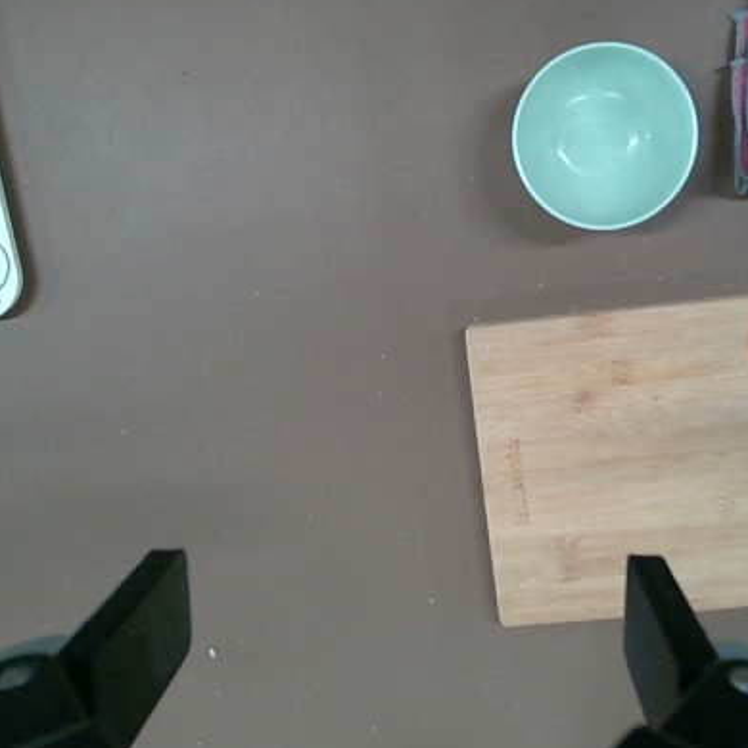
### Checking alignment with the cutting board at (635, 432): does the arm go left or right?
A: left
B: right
B

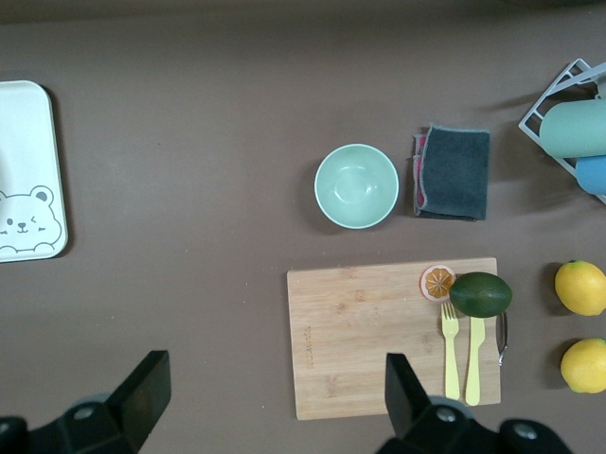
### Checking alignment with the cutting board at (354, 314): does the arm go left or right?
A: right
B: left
A

